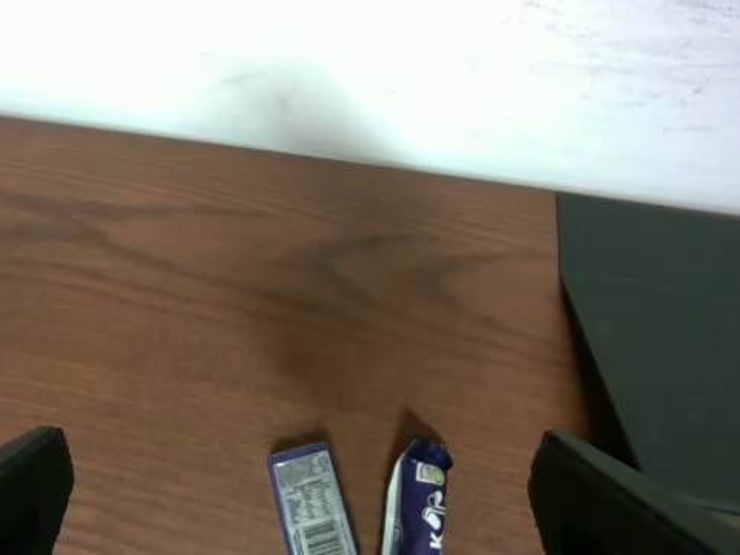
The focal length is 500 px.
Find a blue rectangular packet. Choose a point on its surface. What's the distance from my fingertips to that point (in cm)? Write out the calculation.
Where the fingertips would meet: pixel (291, 455), depth ≈ 9.5 cm
Blue rectangular packet: pixel (418, 483), depth ≈ 29.4 cm
Forward = object depth - fingertip depth = 29.4 - 9.5 = 19.9 cm
Right of the fingertips ≈ 7.3 cm
Down from the fingertips ≈ 8.7 cm
Total distance = sqrt(forward^2 + right^2 + down^2) = sqrt(19.9^2 + 7.3^2 + 8.7^2) = 22.9 cm
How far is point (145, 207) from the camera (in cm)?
41.1
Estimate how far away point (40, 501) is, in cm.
8.6
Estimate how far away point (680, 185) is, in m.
0.430
